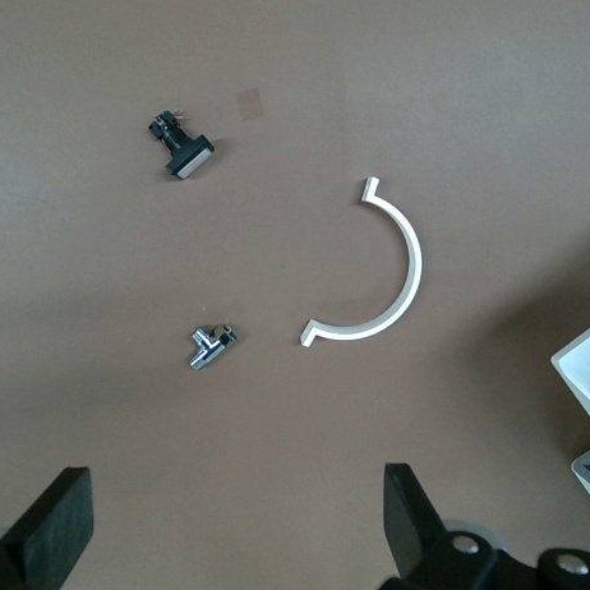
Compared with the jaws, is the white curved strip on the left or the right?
right
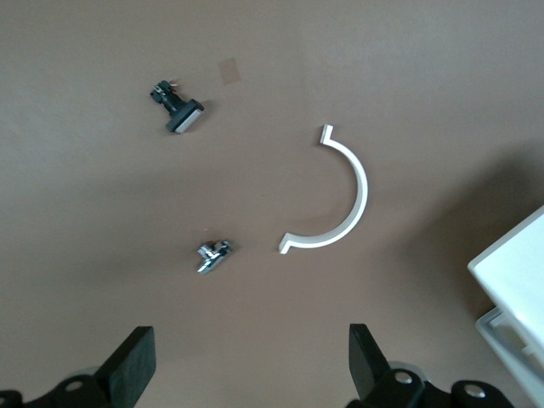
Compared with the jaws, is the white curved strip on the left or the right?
right
